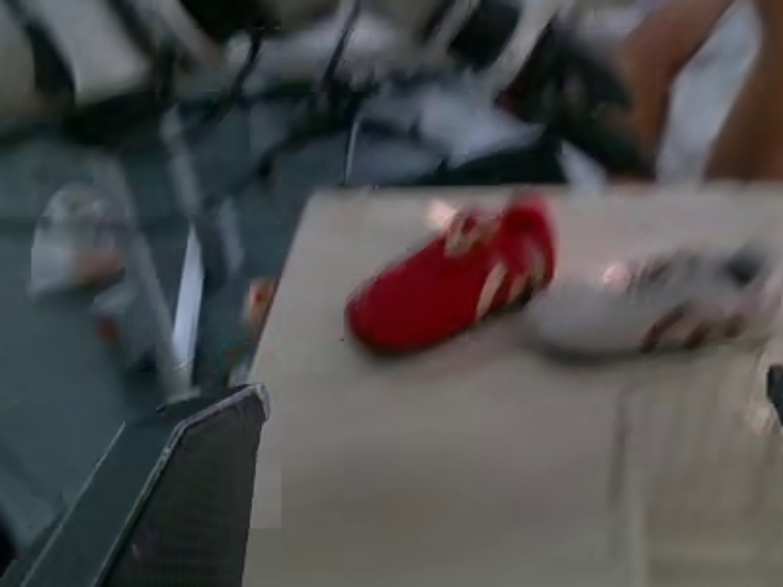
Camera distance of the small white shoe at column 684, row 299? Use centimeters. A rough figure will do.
46 centimeters.
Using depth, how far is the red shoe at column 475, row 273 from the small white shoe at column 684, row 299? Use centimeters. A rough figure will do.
14 centimeters.
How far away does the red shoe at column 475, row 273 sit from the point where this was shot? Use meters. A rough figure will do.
0.51 meters.
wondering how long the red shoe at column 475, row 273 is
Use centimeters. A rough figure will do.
16 centimeters.
